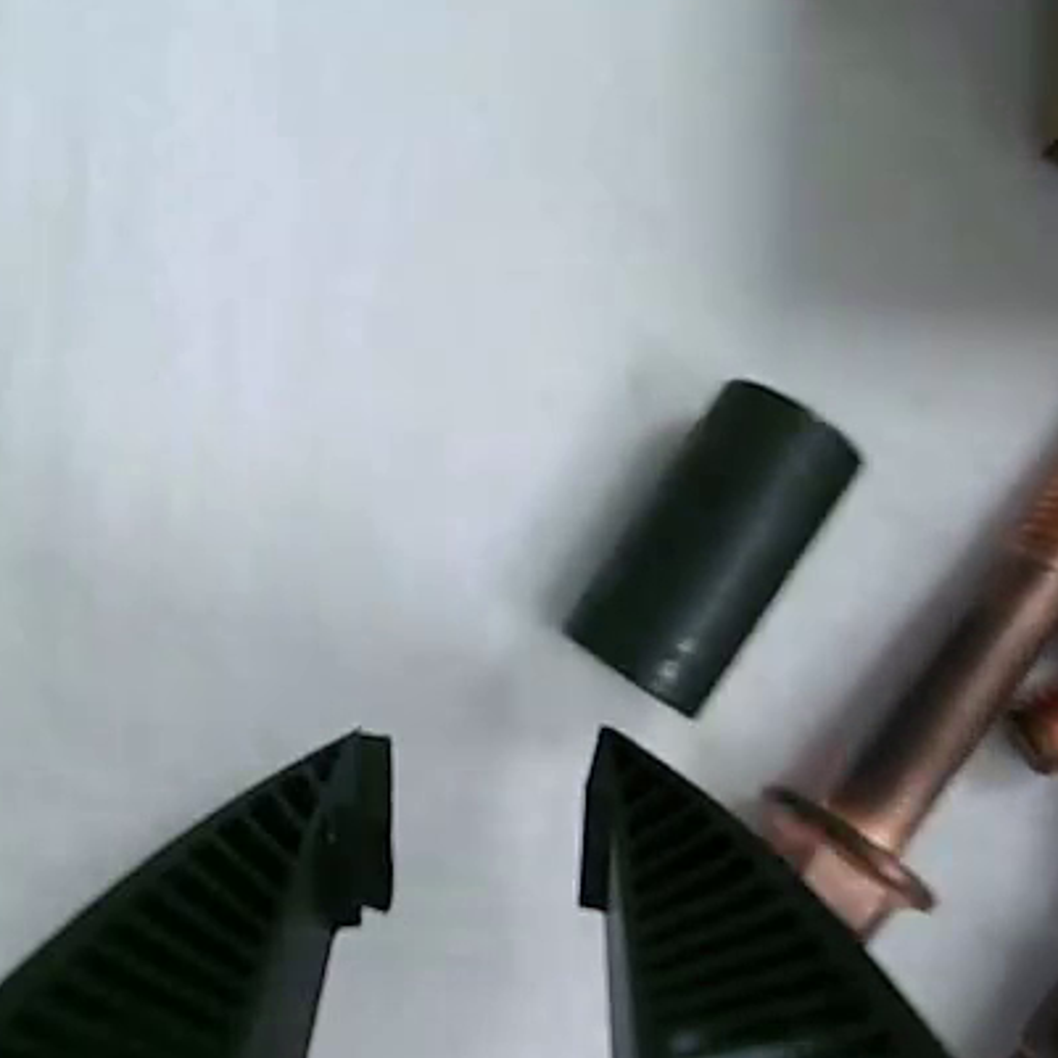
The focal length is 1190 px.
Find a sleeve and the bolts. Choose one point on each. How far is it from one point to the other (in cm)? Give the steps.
Sleeve: at (711, 544), depth ≈ 12.8 cm
Bolts: at (980, 660), depth ≈ 13.2 cm
Difference in the image plane ≈ 3.3 cm
Depth difference = 13.2 - 12.8 = 0.4 cm
Total distance = √(difference in the image plane² + depth difference²) = √(3.3² + 0.4²) = 3.3 cm
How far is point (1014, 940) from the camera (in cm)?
14.0
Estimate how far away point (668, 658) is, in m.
0.13
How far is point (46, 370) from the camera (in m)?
0.15
